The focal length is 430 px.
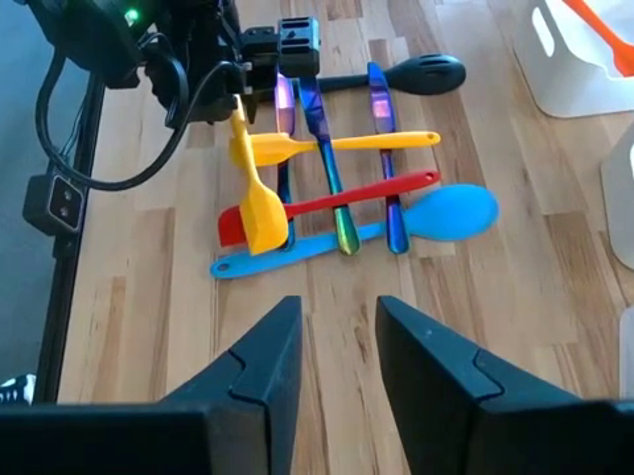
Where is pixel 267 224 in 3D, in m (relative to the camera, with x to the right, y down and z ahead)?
(-0.043, -0.011, 0.370)

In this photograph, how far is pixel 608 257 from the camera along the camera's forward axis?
38.8 cm

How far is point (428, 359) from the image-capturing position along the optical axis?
2.87 inches

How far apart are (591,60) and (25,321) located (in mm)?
1504

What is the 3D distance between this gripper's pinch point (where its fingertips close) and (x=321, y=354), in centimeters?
26.6

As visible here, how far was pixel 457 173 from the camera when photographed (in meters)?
0.430

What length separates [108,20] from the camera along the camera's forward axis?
23.3 centimetres

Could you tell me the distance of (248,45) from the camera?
34.6 centimetres

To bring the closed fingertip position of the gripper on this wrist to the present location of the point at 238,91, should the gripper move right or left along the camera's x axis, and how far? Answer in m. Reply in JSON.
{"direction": "left", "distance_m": 0.065}

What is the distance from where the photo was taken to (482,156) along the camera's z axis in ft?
1.434

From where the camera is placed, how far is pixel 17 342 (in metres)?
1.248

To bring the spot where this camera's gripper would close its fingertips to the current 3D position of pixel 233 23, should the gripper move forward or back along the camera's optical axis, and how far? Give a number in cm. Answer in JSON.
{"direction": "forward", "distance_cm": 21.7}

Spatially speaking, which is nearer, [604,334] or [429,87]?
[604,334]

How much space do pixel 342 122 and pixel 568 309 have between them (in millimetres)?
280

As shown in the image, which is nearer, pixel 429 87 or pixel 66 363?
pixel 66 363

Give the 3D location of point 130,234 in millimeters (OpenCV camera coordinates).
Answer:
(-186, -3, 417)

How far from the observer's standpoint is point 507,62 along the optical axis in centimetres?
48.6

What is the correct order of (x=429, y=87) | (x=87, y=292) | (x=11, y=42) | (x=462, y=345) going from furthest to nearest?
1. (x=11, y=42)
2. (x=429, y=87)
3. (x=87, y=292)
4. (x=462, y=345)

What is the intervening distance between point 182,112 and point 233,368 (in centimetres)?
25.9

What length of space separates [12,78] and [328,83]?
6.003 feet

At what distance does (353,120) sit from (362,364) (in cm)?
25.4

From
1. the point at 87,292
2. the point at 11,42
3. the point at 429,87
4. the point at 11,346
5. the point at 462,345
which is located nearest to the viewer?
the point at 462,345

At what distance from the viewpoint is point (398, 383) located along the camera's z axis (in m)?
0.089

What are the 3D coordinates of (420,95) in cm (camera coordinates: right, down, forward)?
(11.3, -15.6, 47.2)

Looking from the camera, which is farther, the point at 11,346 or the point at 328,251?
the point at 11,346

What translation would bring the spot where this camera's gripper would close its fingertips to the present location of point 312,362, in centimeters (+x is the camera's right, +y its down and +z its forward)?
(-1.1, 8.7, 25.1)

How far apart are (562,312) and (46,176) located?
0.475 meters
